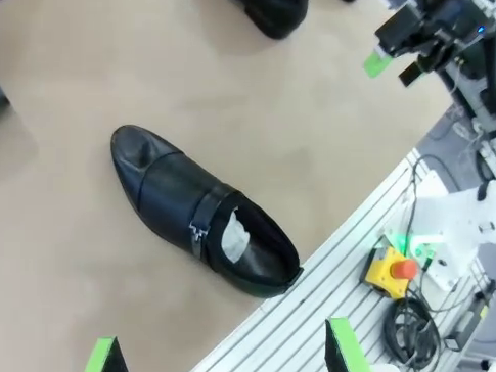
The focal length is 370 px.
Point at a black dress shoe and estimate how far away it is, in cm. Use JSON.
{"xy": [183, 204], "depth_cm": 39.4}
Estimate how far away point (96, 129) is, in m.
0.443
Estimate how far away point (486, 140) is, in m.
2.001
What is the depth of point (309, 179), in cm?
52.3
